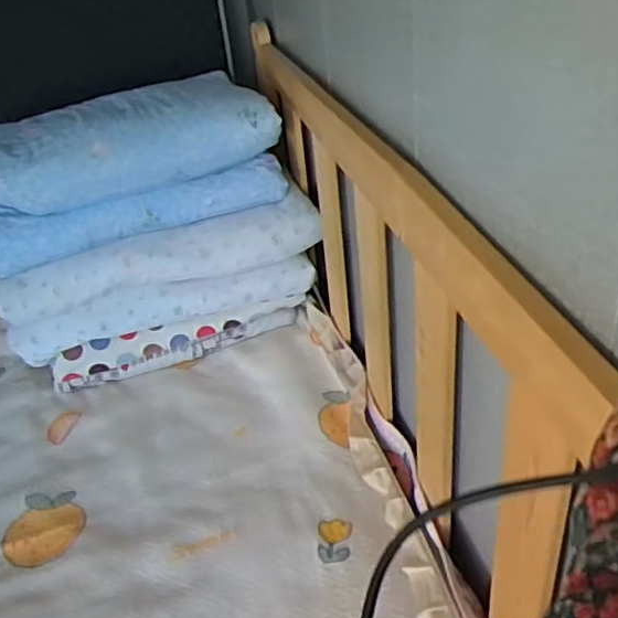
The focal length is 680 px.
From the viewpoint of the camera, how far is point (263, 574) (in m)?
1.07

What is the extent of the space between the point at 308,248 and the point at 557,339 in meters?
0.94

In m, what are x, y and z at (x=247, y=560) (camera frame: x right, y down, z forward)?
(-0.097, 0.397, 1.088)

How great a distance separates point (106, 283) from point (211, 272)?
21.4 centimetres

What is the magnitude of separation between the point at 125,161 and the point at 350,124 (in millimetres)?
535

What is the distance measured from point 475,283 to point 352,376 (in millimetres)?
671

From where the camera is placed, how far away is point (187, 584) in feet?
3.53

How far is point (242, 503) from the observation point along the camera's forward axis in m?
1.18

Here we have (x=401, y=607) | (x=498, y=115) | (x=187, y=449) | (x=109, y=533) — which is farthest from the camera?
(x=187, y=449)

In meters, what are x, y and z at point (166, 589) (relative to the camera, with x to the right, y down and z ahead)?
(-0.222, 0.435, 1.064)

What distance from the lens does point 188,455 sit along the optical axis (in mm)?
1285

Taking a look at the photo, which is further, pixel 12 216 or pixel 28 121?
pixel 28 121

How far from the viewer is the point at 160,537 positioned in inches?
44.34

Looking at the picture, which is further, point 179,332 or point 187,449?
point 179,332

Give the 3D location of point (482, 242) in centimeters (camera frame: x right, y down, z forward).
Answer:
(17.3, -6.7, 68.3)

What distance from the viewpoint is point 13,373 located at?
5.573 feet

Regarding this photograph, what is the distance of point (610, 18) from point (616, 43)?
0.02 metres

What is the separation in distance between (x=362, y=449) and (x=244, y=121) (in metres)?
0.66

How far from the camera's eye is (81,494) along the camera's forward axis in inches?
48.12

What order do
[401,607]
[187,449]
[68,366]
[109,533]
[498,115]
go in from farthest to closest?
[68,366]
[187,449]
[109,533]
[401,607]
[498,115]

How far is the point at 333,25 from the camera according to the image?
107.0 centimetres

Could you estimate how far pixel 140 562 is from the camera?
43.03 inches

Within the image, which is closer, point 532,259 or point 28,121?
point 532,259
